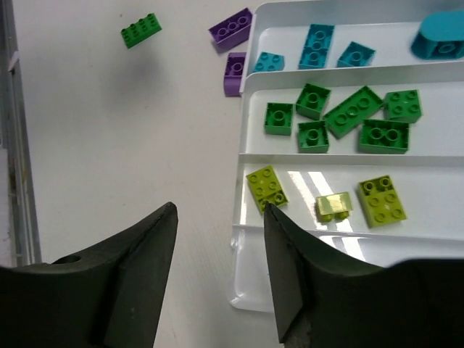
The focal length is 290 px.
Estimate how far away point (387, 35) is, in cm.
35.7
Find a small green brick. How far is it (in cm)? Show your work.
Pixel: (279, 114)
Endpoints: (277, 134), (279, 103)
Apparent span = √((279 − 277)² + (134 − 103)²) = 31 px
Actual span ≈ 3.7 cm
Distance = focal length × actual span / apparent span = 290 × 3.7 / 31 = 34.6 cm
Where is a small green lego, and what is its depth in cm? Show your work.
Pixel: (263, 181)
Endpoints: (253, 195), (279, 184)
Apparent span = √((279 − 253)² + (195 − 184)²) = 28 px
Actual span ≈ 3.1 cm
Distance = focal length × actual span / apparent span = 290 × 3.1 / 28 = 32.1 cm
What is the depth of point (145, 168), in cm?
38.4
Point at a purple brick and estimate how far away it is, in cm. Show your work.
Pixel: (230, 32)
Endpoints: (227, 18), (241, 42)
Apparent span = √((241 − 227)² + (42 − 18)²) = 28 px
Actual span ≈ 4.0 cm
Distance = focal length × actual span / apparent span = 290 × 4.0 / 28 = 41.4 cm
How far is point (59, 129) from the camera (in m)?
0.440
